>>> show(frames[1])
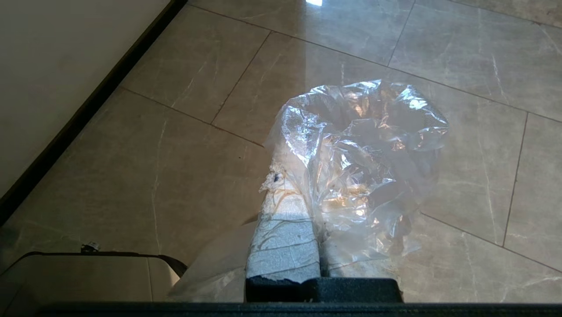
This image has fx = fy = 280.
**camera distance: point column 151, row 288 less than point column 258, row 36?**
Yep

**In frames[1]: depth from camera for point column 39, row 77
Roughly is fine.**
Looks like 71 centimetres.

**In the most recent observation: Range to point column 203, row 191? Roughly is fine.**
Its depth is about 76 centimetres.

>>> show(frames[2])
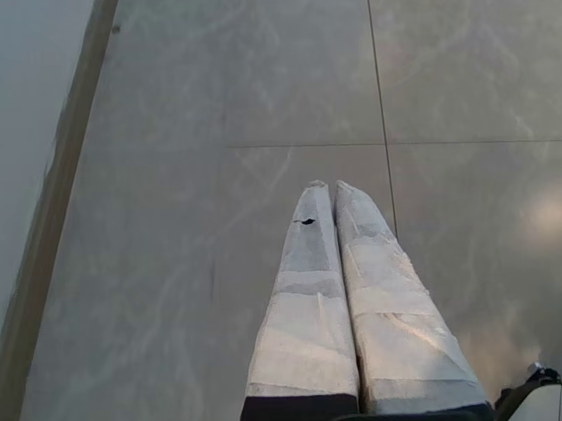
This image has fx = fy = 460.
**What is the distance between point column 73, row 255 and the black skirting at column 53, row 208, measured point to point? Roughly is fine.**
approx 9 centimetres

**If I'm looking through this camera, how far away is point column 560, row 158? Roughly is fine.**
Somewhere near 86 centimetres.

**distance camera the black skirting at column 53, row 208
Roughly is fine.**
The black skirting at column 53, row 208 sits about 81 centimetres away.

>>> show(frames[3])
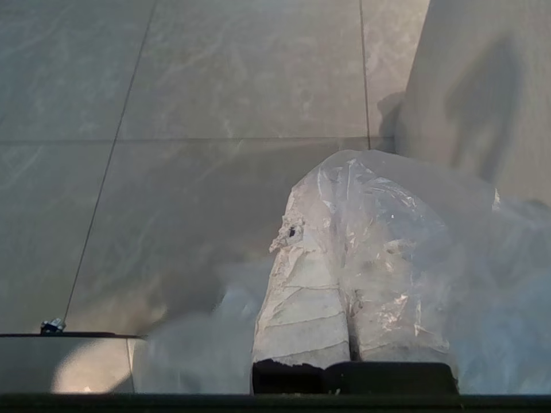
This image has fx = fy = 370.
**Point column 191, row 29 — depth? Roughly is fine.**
Somewhere near 107 centimetres.

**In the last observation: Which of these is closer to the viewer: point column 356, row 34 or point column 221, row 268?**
That's point column 221, row 268.

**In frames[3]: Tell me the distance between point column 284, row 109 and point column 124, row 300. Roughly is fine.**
I get 56 centimetres.

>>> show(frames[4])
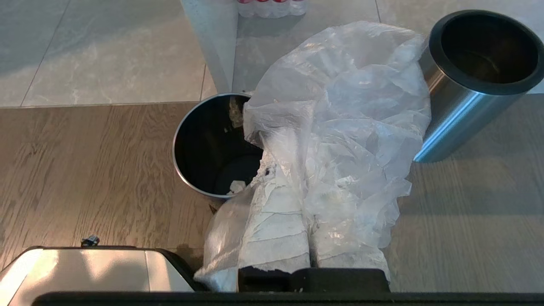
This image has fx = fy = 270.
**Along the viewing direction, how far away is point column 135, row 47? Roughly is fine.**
Around 99 centimetres.

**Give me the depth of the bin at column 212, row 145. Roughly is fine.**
It's about 63 centimetres away.

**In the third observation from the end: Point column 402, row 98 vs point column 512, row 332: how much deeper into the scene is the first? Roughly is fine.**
The gap is 23 centimetres.

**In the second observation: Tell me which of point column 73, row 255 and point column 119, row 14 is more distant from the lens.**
Point column 119, row 14 is further.

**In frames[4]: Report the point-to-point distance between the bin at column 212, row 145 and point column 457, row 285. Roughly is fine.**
roughly 66 centimetres

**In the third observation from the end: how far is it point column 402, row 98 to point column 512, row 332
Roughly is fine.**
Roughly 50 centimetres in a straight line.

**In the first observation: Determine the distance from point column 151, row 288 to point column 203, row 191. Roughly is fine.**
It's about 36 centimetres.

